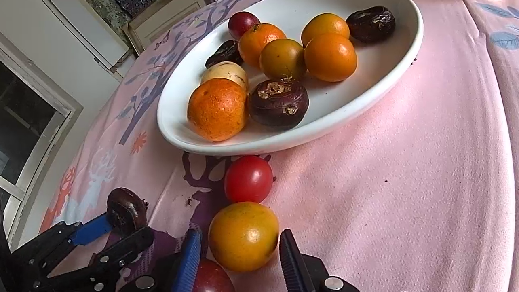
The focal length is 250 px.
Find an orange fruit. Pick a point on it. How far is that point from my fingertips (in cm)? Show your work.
Where the fingertips would meet: pixel (242, 242), depth: about 12.9 cm
Orange fruit: pixel (244, 232), depth: about 11.6 cm
Forward = object depth - fingertip depth = 11.6 - 12.9 = -1.3 cm
Right of the fingertips: about 0.1 cm
Down from the fingertips: about -0.8 cm
Straight-line distance = sqrt(forward^2 + right^2 + down^2) = sqrt((-1.3)^2 + 0.1^2 + (-0.8)^2) = 1.5 cm
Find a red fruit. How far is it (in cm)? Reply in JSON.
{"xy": [242, 20], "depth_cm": 24.8}
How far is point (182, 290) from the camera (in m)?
0.08
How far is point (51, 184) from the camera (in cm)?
96.9
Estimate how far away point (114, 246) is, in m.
0.16
